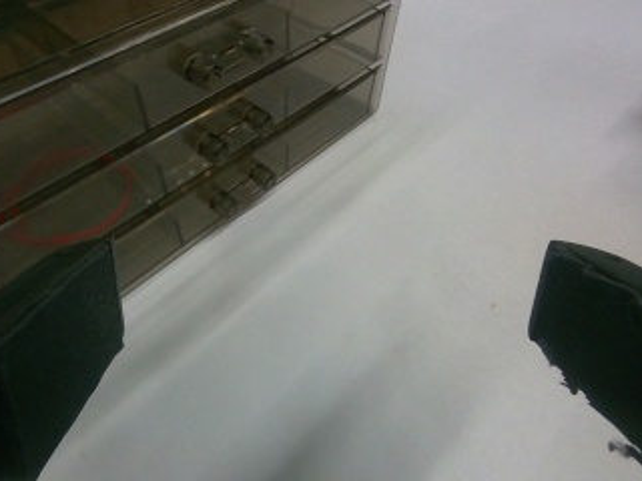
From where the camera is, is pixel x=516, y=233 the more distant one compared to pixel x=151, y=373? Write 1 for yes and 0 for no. 1
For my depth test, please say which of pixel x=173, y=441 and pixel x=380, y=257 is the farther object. pixel x=380, y=257
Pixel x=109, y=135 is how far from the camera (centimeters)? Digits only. 13.9
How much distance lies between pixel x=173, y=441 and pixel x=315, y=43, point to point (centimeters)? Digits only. 17.6
